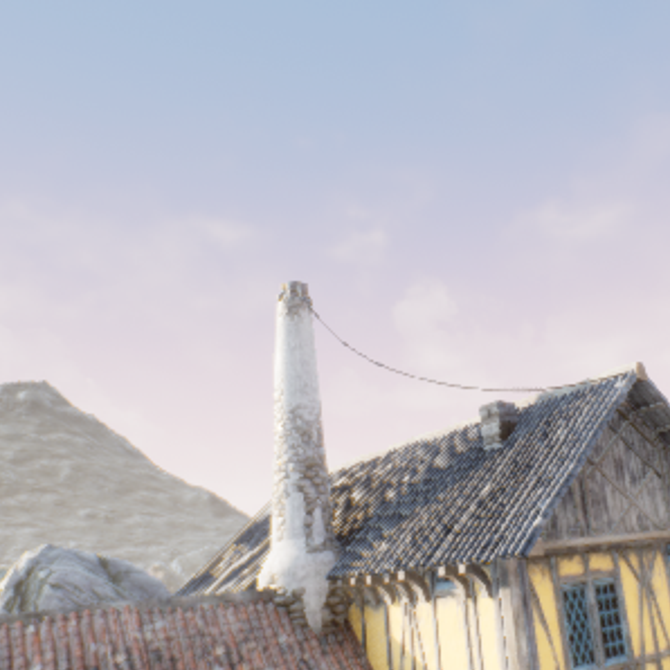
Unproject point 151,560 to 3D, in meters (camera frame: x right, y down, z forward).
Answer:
(-18.10, 23.86, 79.84)

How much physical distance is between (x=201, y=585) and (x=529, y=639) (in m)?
11.3

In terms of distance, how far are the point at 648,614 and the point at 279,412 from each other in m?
8.14

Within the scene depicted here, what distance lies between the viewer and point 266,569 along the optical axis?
14323mm

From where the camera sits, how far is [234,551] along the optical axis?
66.1 feet

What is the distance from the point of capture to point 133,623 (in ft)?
40.9

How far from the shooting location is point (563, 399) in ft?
44.0

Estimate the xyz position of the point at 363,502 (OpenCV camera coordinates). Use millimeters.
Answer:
(781, 3795, 16229)

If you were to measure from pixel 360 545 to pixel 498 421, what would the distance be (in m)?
3.55

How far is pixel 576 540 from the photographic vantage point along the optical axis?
10981mm

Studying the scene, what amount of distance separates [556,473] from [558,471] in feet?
0.21

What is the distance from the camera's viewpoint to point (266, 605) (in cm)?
1379

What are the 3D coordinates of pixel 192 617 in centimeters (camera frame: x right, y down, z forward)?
(-230, 490, 1302)

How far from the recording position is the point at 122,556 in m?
79.7

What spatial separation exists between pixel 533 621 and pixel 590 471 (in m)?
2.70

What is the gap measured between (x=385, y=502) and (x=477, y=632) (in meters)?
4.61

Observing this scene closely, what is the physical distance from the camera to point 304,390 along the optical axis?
15439 millimetres

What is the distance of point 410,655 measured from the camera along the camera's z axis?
1230cm
